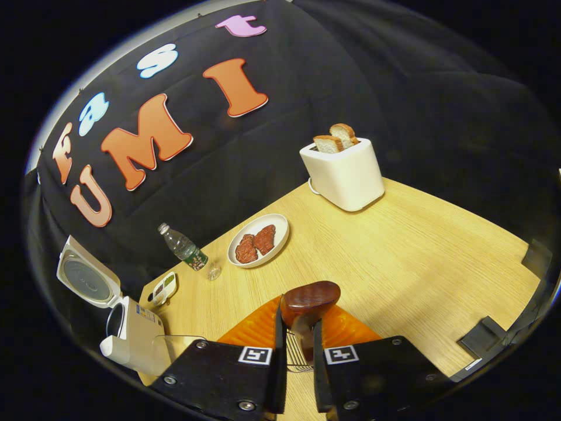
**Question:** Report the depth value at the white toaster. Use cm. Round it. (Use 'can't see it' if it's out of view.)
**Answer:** 37cm

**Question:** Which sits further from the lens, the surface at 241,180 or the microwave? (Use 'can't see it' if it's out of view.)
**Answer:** can't see it

